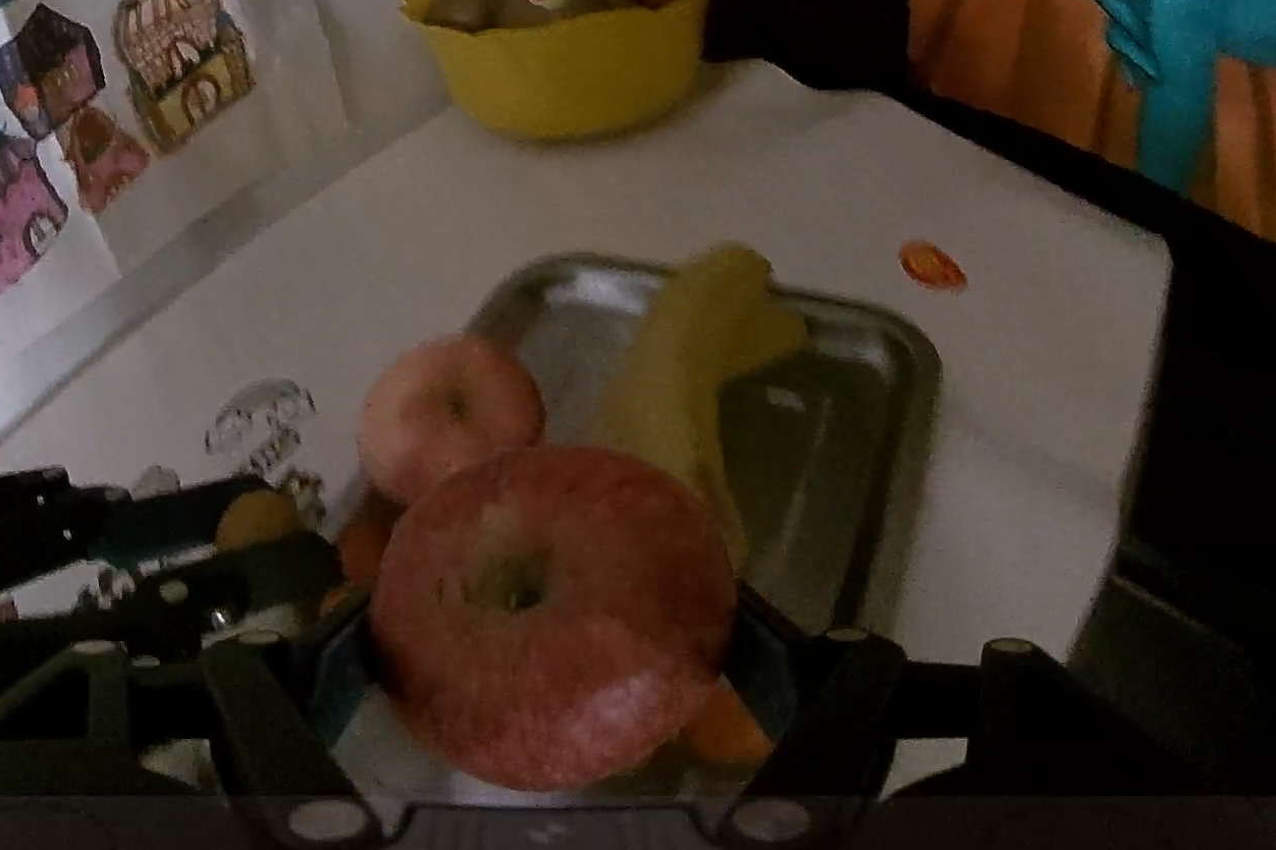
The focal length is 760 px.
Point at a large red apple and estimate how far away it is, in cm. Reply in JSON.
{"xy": [551, 611], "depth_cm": 10.8}
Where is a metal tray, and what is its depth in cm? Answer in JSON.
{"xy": [823, 431], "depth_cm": 30.2}
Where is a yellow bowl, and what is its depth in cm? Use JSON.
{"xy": [580, 76], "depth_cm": 41.0}
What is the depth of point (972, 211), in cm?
38.5
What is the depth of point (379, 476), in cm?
26.7
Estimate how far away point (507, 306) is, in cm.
36.5
